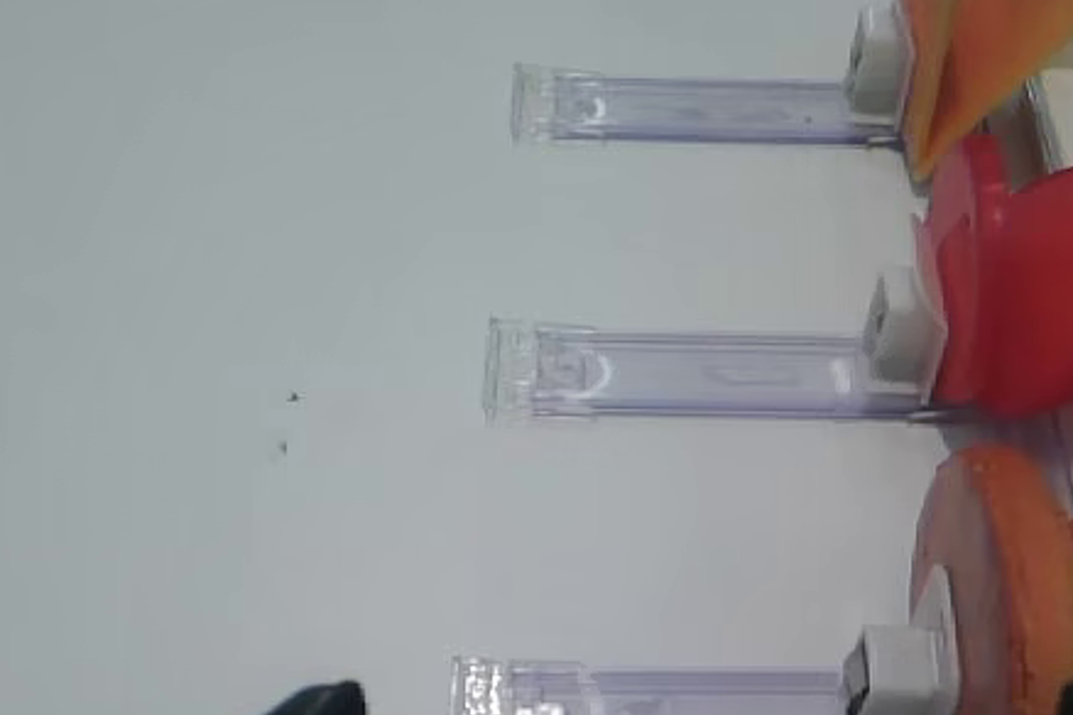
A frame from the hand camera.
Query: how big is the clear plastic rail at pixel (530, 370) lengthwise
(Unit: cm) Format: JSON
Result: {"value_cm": 13.0}
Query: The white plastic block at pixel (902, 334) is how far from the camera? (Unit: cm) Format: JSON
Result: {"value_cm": 37.7}
